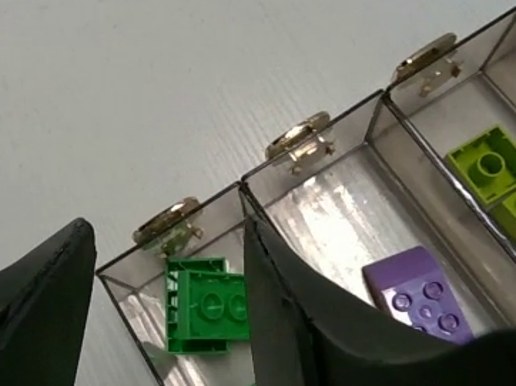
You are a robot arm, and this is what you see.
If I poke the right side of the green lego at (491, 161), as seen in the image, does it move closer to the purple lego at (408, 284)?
yes

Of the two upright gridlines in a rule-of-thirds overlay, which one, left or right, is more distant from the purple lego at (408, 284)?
left

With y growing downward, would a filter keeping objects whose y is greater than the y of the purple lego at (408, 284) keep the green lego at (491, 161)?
no

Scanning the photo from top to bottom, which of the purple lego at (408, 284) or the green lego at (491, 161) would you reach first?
the green lego

